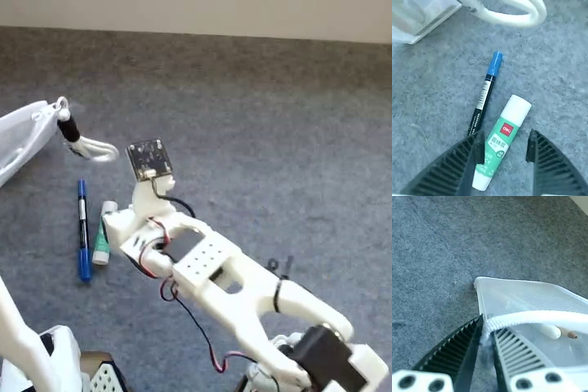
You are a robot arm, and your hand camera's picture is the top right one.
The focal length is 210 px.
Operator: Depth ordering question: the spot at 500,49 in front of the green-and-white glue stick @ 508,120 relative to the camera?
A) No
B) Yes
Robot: A
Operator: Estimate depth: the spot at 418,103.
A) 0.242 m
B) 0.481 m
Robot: A
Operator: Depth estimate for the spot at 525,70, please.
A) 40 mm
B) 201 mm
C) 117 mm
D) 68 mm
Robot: B
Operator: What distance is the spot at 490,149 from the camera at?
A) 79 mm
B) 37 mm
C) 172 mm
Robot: C
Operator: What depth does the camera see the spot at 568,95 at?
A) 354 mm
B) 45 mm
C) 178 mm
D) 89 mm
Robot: C
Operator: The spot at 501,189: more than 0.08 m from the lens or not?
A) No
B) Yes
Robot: B
